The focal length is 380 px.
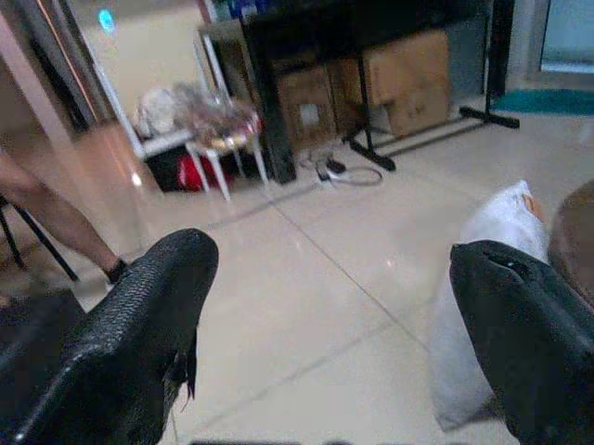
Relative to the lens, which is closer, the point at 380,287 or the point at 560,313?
the point at 560,313

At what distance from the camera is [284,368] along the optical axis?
882 mm

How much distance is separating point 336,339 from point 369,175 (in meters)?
0.818

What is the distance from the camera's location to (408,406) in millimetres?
754

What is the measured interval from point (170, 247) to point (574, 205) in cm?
67.6

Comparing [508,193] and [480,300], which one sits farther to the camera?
[508,193]

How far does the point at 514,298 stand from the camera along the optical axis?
0.235 ft

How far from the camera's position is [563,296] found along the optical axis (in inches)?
2.68

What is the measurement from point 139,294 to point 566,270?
1.952 feet

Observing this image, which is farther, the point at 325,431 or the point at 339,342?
the point at 339,342

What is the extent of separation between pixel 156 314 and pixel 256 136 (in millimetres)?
1517

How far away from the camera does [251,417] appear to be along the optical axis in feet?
2.625

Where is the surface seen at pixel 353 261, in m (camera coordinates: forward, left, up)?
(1.136, -0.155, -0.120)

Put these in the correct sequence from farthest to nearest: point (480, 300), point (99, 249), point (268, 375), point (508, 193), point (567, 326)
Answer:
1. point (99, 249)
2. point (268, 375)
3. point (508, 193)
4. point (480, 300)
5. point (567, 326)

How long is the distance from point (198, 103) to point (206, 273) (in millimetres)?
1486

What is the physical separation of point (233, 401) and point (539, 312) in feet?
2.898

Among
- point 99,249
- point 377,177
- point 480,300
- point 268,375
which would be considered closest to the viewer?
point 480,300

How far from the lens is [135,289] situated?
0.068 metres

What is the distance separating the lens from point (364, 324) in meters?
0.940

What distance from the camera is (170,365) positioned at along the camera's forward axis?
0.068 metres

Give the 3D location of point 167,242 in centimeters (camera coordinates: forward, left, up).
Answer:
(9.0, 3.2, -0.5)

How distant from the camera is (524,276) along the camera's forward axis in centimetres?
7.4

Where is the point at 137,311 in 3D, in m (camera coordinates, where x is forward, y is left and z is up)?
(0.063, 0.027, -0.015)
